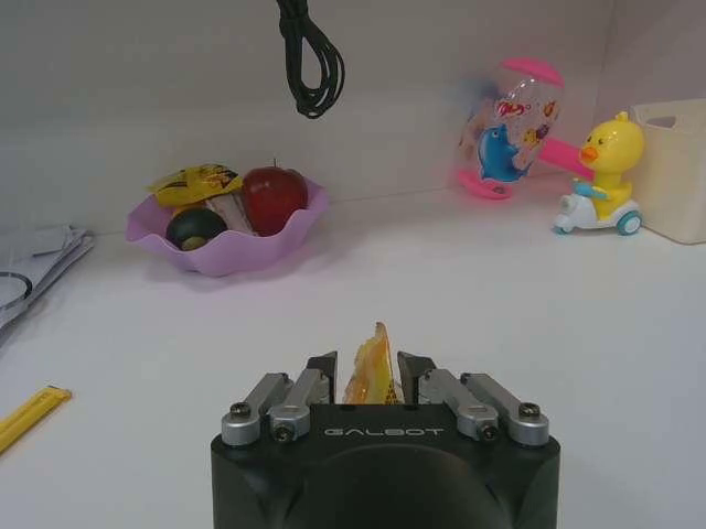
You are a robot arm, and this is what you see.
depth reading for the yellow duck toy located at (600,175) = 44.8 centimetres.
the red apple located at (273,195) distance from viewpoint = 47.3 centimetres.
more distant of the spot at pixel (589,98) / the spot at pixel (579,374) = The spot at pixel (589,98).
